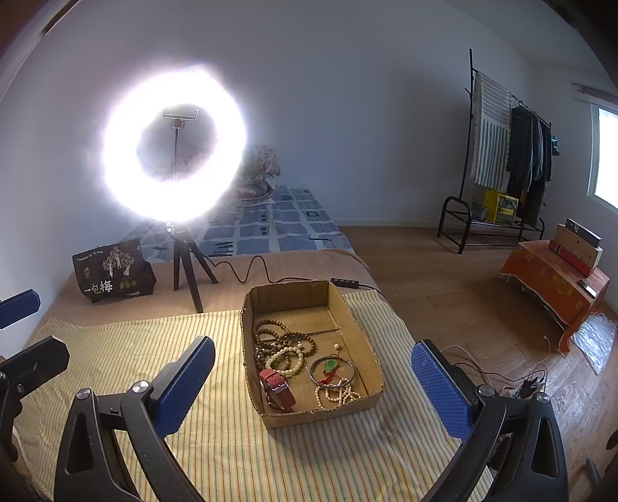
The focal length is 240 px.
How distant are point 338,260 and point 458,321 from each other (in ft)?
2.292

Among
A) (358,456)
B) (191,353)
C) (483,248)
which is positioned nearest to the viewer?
(191,353)

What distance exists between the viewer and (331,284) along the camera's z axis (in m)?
0.465

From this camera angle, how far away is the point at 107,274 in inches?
17.13

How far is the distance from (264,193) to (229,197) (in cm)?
19.1

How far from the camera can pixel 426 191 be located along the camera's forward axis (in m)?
1.870

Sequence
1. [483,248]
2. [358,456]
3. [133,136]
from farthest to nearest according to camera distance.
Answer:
[483,248], [133,136], [358,456]

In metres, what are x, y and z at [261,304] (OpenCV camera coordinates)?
(-0.098, 0.071, 0.464)

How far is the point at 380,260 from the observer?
4.674 feet

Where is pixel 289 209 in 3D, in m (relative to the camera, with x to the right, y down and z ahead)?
(-0.109, -0.297, 1.183)

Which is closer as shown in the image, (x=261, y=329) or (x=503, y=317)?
(x=261, y=329)

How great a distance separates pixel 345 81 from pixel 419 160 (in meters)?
0.902

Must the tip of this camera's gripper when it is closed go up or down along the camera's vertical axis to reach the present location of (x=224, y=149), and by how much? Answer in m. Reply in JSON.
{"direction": "up", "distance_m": 0.254}

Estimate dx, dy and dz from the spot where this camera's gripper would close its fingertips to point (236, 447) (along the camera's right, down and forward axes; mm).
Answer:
(-99, 200, 108)

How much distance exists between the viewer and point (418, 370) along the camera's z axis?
0.097 metres

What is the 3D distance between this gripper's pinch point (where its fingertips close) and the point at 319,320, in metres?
0.334

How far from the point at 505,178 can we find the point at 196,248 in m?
2.304

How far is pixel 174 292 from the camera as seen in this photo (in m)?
0.533

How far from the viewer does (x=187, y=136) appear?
1.281 meters

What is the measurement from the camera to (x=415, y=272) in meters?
1.312

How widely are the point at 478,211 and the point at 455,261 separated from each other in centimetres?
57.2

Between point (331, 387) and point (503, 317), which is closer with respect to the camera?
point (331, 387)

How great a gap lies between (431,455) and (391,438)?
68 millimetres

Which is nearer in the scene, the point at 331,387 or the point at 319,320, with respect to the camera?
the point at 331,387

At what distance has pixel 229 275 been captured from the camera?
0.607 metres

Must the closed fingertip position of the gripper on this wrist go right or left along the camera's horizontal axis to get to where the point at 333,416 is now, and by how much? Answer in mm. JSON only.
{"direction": "right", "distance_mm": 29}

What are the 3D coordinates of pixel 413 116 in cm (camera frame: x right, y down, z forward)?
(82.8, -123.4, 150.8)
